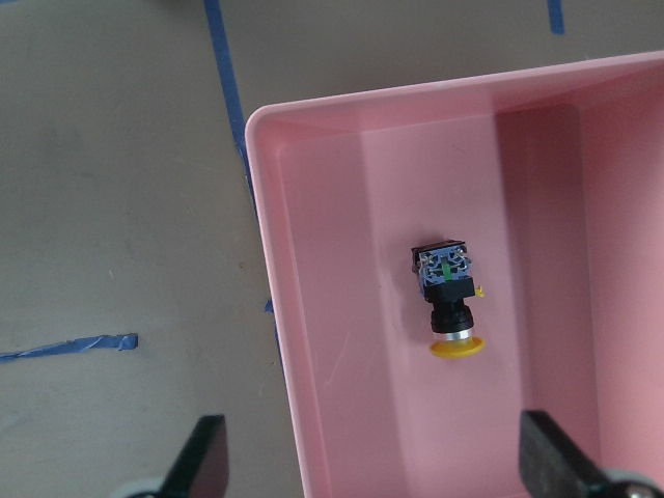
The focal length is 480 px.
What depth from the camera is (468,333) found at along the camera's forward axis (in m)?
0.326

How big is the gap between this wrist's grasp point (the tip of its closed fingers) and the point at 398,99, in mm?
159

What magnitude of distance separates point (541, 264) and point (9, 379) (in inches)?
15.55

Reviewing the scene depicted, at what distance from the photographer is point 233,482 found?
364mm

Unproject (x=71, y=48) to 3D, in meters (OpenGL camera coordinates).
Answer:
(-0.173, 0.134, -0.317)

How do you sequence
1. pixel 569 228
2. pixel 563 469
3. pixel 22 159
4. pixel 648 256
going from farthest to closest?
pixel 569 228 > pixel 22 159 > pixel 648 256 > pixel 563 469

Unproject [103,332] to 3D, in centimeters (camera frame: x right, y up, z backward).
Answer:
(-16.5, -5.9, -34.4)

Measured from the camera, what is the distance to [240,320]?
1.142 ft

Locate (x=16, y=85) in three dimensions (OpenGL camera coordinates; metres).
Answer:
(-0.211, 0.110, -0.318)

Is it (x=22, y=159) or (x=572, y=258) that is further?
(x=572, y=258)

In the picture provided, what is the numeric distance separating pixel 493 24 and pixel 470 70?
0.034 metres

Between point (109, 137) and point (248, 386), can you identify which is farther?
point (248, 386)

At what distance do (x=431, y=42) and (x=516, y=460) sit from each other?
319 mm

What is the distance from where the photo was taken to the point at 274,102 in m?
0.329

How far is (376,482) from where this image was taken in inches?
14.47

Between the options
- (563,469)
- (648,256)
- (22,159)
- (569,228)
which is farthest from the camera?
(569,228)

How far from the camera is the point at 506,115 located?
1.113 feet

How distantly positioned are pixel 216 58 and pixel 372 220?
15.3 centimetres

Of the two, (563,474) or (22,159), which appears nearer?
(563,474)

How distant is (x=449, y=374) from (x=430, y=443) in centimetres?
5.6

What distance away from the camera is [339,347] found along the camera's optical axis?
351 millimetres

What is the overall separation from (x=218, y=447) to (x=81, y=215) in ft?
0.838

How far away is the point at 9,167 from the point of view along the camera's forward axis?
32.5 cm

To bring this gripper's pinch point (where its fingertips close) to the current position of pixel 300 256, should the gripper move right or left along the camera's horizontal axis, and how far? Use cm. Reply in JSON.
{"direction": "left", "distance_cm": 3.6}

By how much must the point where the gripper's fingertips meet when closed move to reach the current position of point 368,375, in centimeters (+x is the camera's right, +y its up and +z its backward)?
(1.4, -3.4, -19.5)

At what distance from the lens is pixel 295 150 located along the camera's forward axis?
0.332 meters

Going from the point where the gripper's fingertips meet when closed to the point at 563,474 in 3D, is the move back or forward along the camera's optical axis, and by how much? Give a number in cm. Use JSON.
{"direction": "back", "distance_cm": 4.4}
